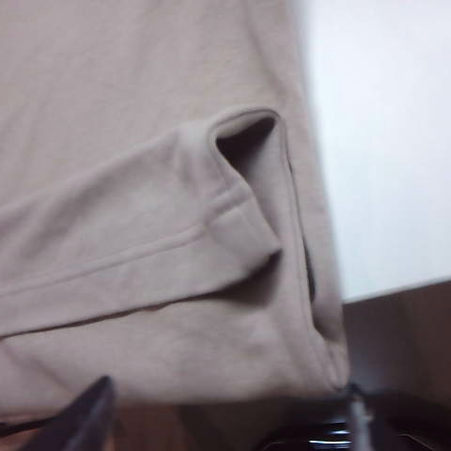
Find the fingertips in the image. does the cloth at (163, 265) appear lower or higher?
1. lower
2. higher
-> 2
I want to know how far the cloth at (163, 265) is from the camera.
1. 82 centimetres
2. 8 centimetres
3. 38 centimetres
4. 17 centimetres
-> 4
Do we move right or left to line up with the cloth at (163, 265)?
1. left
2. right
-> 1
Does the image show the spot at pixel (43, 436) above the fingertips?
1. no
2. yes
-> 1
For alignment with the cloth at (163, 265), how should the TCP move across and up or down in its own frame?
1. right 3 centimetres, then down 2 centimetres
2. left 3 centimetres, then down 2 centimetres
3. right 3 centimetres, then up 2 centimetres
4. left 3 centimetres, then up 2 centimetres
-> 2
